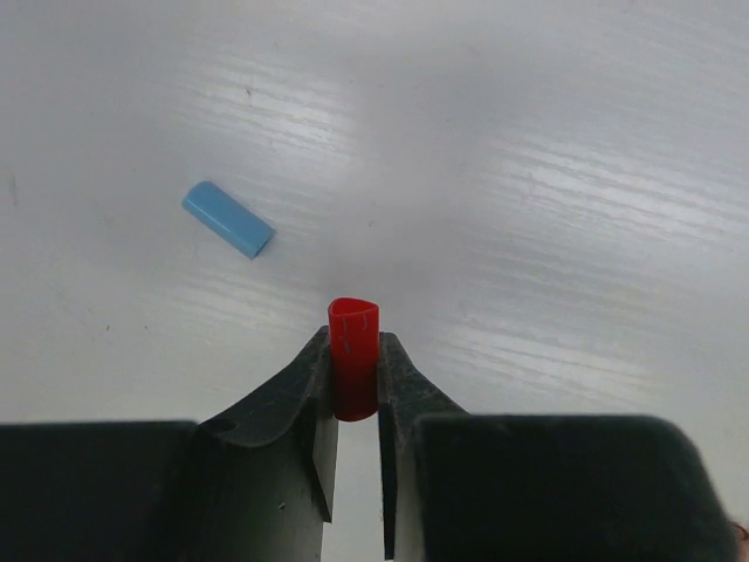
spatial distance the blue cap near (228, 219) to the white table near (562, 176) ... 11.5 centimetres
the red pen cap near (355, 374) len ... 3.2 centimetres
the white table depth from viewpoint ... 15.6 centimetres
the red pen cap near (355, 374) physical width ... 1.2 centimetres
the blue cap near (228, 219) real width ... 1.3 centimetres
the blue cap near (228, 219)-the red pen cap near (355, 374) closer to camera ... the red pen cap
